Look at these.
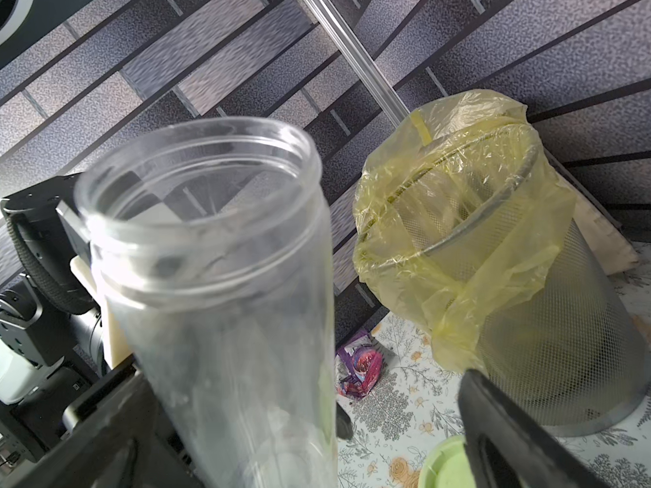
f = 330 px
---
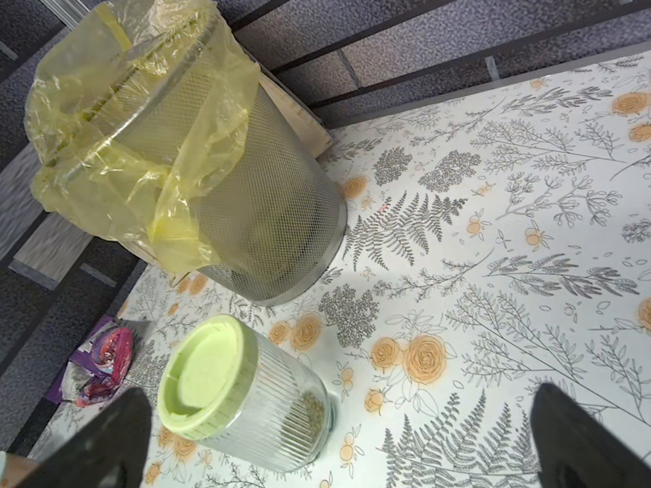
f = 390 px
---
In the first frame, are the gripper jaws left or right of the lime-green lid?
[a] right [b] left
[b]
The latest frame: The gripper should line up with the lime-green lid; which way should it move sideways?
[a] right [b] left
[b]
